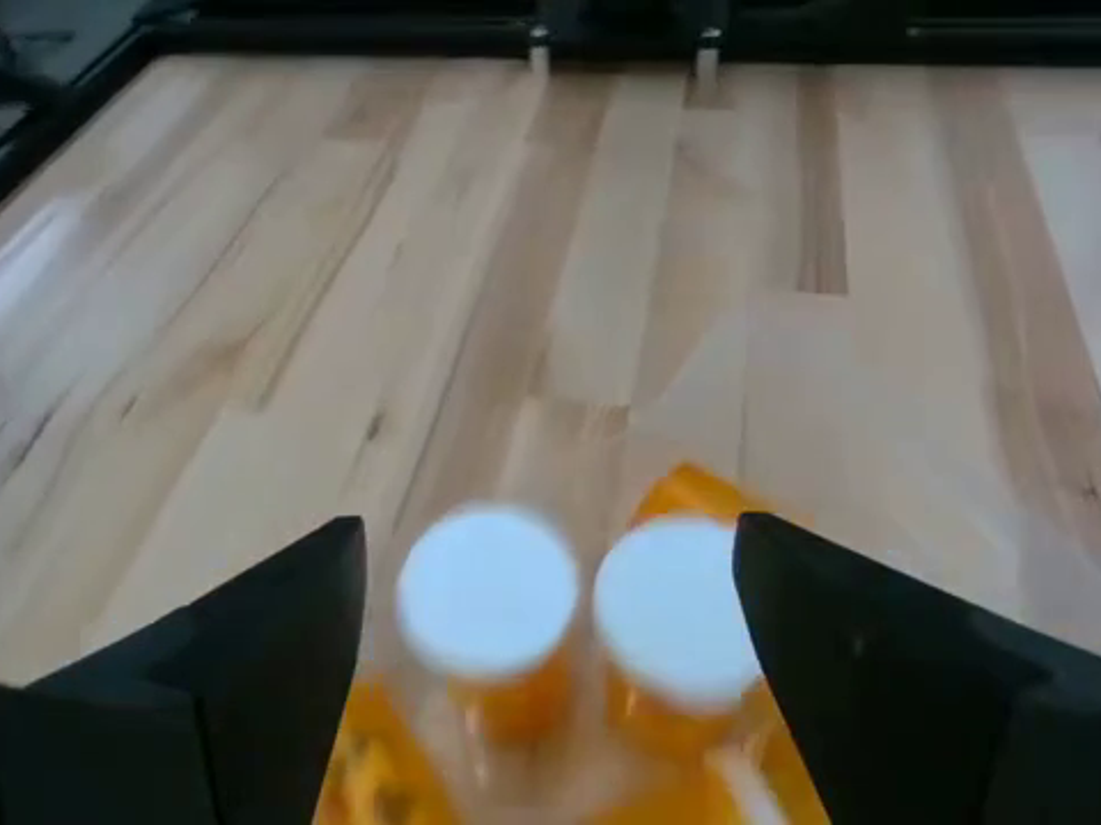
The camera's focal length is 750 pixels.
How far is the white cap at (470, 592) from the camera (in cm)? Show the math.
Real size ≈ 4.5 cm
Edges: (397, 592), (576, 592)
Size in pixels = 576 - 397 = 179 px
Distance = focal length · real size / size in pixels = 750 · 4.5 / 179 = 18.9 cm
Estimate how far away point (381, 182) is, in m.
0.441
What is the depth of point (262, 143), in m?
0.486
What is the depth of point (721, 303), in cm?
34.6
